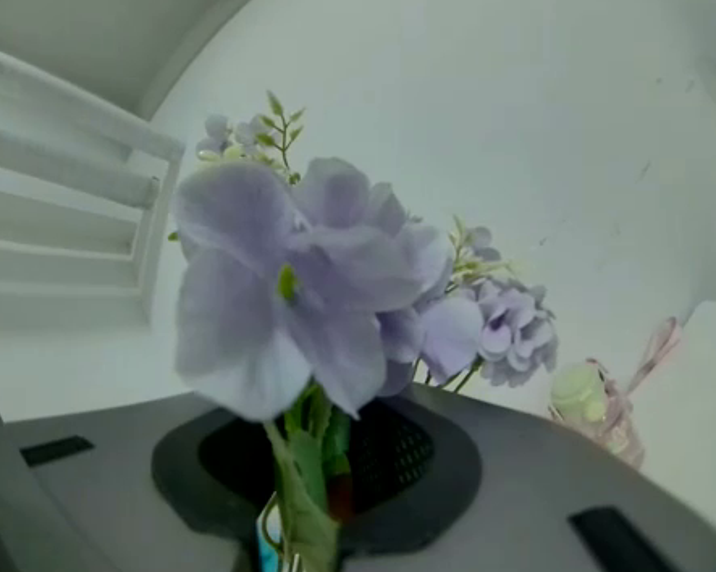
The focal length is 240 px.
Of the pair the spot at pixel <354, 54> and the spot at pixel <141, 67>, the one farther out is the spot at pixel <141, 67>.
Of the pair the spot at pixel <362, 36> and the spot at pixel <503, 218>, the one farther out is the spot at pixel <362, 36>.
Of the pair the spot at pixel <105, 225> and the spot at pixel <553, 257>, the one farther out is the spot at pixel <105, 225>.
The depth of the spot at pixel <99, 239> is 0.656m.
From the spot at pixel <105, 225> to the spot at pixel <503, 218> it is 1.273m.
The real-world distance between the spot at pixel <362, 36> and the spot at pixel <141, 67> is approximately 1.505m.
